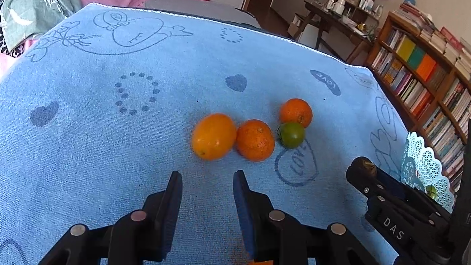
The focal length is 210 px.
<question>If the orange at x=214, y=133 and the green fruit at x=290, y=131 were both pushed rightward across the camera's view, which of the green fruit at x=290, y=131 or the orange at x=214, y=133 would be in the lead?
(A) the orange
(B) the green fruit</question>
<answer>(B)</answer>
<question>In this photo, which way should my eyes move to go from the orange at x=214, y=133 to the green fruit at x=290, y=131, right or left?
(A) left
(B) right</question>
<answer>(B)</answer>
